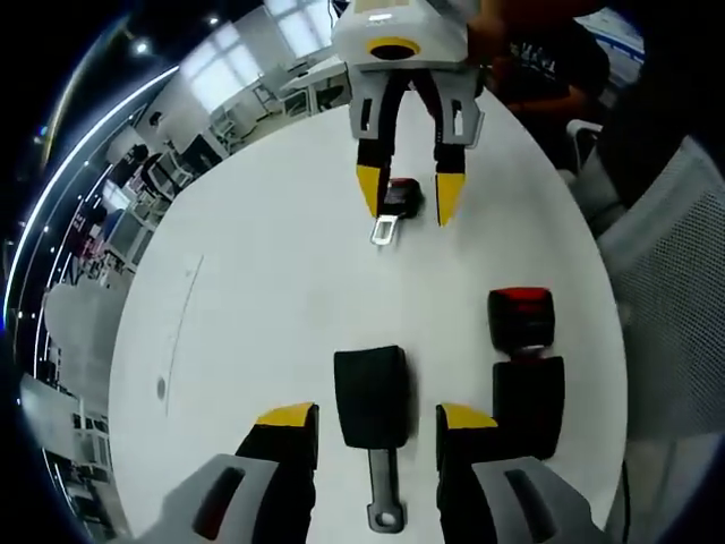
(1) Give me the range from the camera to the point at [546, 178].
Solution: about 21.1 centimeters
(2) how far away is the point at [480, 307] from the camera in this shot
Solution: about 18.0 centimeters
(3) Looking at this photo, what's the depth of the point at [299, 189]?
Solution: about 32.4 centimeters
